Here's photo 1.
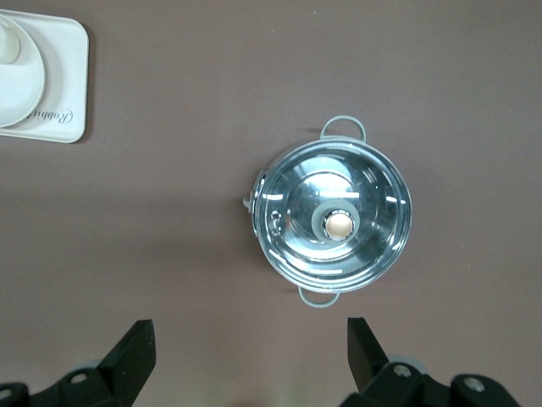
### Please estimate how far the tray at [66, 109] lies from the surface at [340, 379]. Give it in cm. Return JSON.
{"value_cm": 76.5}

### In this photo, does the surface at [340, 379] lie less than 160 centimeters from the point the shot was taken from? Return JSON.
{"value": true}

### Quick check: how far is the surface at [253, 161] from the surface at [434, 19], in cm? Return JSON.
{"value_cm": 41.4}

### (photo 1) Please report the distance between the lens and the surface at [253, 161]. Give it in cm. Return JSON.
{"value_cm": 62.5}

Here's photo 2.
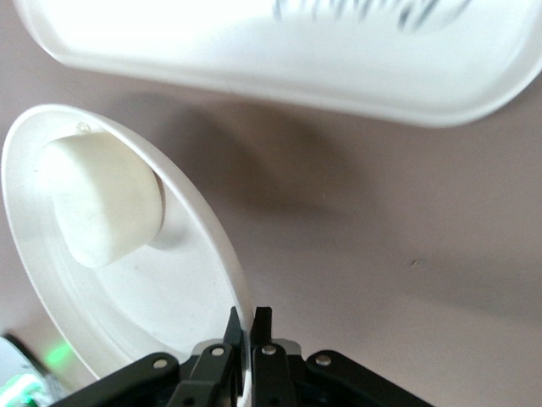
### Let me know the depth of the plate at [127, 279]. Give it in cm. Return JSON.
{"value_cm": 23.3}

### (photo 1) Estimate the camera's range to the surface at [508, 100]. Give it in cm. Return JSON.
{"value_cm": 59.9}

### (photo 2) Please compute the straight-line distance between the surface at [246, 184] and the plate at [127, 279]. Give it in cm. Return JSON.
{"value_cm": 11.1}

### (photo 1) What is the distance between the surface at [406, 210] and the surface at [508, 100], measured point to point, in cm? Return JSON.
{"value_cm": 30.4}

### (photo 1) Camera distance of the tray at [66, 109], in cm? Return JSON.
{"value_cm": 61.7}

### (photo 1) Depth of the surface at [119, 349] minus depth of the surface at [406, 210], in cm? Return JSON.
{"value_cm": -41.0}

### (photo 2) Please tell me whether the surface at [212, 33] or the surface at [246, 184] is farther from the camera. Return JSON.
{"value": "surface at [246, 184]"}

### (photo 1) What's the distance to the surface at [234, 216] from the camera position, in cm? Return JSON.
{"value_cm": 64.1}

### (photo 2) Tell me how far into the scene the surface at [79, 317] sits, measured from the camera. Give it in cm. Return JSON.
{"value_cm": 23.9}

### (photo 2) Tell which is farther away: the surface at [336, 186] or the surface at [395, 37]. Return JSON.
{"value": "surface at [336, 186]"}

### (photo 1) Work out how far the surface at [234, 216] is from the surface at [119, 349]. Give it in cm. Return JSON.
{"value_cm": 52.1}

